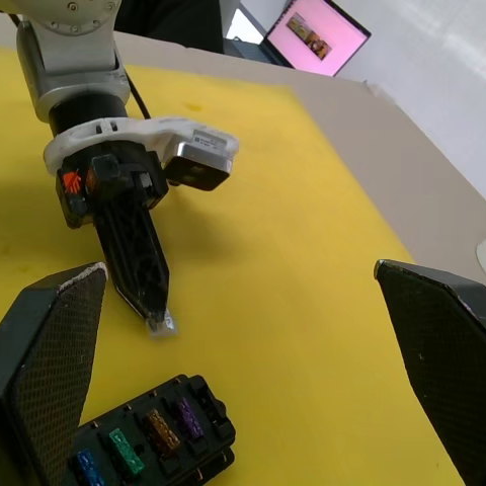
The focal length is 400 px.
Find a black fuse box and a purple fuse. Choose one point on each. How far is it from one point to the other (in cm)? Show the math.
Black fuse box: pixel (169, 437), depth ≈ 17.4 cm
Purple fuse: pixel (187, 415), depth ≈ 18.6 cm
Offset across the image ≈ 0.9 cm
Depth offset = 18.6 − 17.4 = 1.2 cm
Straight-line distance = √(offset across the image² + depth offset²) = √(0.9² + 1.2²) = 1.5 cm
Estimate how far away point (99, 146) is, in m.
0.221
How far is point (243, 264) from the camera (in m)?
0.293
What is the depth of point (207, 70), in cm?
50.6
